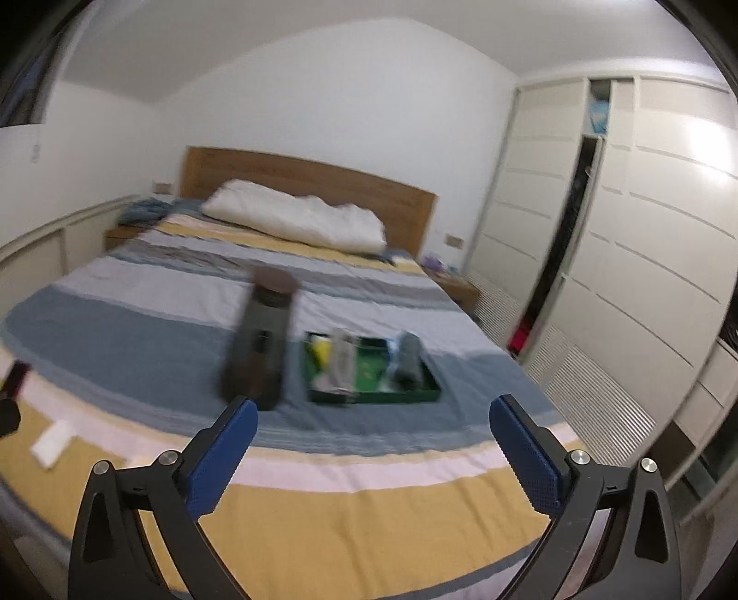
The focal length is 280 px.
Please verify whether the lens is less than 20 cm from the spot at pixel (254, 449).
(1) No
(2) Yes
1

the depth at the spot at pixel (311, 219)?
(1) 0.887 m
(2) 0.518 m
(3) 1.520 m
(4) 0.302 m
3

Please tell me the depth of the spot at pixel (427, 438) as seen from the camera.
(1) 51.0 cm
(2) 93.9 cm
1

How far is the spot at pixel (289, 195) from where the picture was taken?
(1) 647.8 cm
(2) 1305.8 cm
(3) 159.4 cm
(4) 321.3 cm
3

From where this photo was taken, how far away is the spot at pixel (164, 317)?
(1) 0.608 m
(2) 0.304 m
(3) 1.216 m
1

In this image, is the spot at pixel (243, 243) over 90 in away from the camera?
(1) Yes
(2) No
2

